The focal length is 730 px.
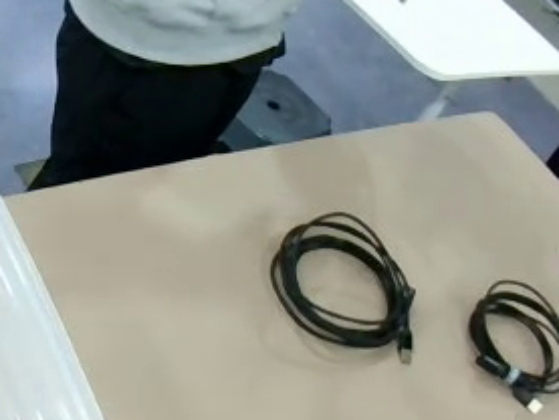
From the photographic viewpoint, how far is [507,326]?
0.84 meters

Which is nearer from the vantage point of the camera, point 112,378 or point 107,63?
point 112,378

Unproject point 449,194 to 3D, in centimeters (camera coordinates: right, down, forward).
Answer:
(22.9, -2.3, 97.4)

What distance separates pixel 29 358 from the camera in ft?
1.60

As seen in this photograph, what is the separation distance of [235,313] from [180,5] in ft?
1.21

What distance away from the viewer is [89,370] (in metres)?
0.58

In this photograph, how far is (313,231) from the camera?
0.81 metres

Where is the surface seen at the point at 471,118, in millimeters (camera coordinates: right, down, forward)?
(313, -151, 1162)

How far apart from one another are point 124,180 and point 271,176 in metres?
0.18

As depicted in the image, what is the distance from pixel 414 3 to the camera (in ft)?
4.71

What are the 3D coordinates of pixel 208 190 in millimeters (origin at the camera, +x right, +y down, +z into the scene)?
(-76, -21, 790)

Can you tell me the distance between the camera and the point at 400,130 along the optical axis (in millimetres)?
1038

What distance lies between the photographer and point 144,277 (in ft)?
2.20

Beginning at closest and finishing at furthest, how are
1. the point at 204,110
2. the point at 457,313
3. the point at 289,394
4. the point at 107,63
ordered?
the point at 289,394 < the point at 457,313 < the point at 107,63 < the point at 204,110

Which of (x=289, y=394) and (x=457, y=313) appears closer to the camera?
(x=289, y=394)

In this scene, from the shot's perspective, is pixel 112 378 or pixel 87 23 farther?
pixel 87 23

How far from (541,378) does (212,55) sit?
21.54 inches

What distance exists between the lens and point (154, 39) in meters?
0.86

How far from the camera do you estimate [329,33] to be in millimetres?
2924

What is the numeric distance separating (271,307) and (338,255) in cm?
12.5

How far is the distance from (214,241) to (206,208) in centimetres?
4.6

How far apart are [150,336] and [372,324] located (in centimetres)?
23.7

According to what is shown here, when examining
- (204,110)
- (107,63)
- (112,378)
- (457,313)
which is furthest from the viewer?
(204,110)
